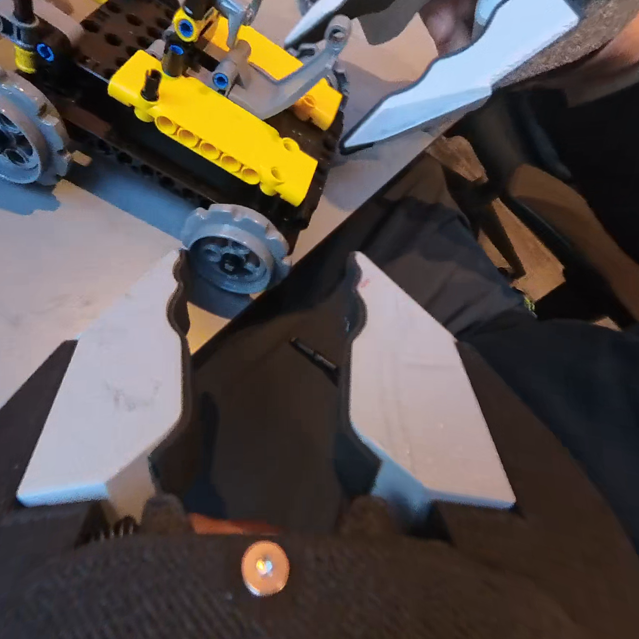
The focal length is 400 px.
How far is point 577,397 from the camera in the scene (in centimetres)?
22.9

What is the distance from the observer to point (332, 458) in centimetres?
25.4

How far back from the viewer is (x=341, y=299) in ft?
1.01

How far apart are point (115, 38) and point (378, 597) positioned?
16.5 cm

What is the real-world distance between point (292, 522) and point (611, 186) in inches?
12.72

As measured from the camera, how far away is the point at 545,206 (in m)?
0.41

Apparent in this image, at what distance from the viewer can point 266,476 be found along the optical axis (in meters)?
0.23

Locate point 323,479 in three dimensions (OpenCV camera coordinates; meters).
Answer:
(-0.001, 0.094, 0.246)

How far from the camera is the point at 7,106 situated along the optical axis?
9.6 cm

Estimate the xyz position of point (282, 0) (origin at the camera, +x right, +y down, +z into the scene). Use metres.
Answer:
(-0.027, -0.212, 0.248)

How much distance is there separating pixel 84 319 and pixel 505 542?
4.82 inches

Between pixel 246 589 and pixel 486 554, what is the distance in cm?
3.3

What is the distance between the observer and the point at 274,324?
0.27 m

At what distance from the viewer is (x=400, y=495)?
0.07m

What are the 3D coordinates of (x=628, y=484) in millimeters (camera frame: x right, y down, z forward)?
(128, 69, 194)

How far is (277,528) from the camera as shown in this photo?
8.69 inches

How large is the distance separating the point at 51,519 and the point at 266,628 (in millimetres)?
35
